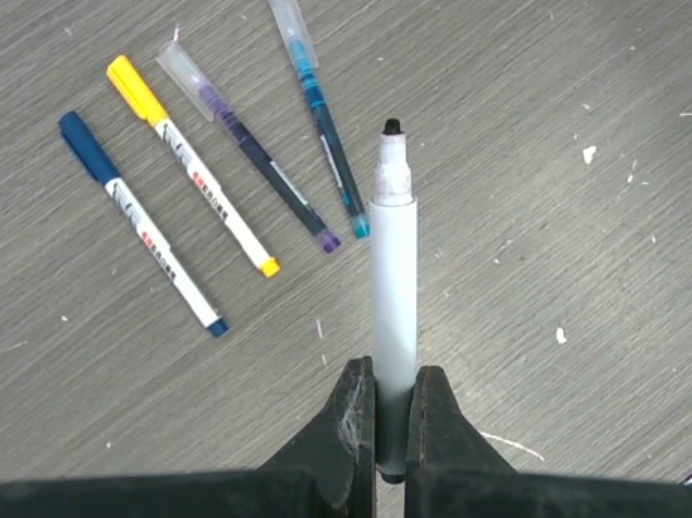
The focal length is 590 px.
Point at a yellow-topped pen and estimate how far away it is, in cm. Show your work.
Location: (120, 72)
Opposite edges: (113, 62), (270, 275)
Size in pixels = √((270 − 113)² + (275 − 62)²) = 265 px
True size ≈ 13.9 cm
Distance = focal length × true size ÷ size in pixels = 590 × 13.9 ÷ 265 = 30.9 cm
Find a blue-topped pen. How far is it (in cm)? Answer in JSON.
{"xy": [283, 2], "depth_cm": 31.6}
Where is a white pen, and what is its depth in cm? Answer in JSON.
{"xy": [393, 210], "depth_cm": 10.6}
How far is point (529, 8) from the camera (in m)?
0.334
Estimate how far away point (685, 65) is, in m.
0.342
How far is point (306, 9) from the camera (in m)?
0.324
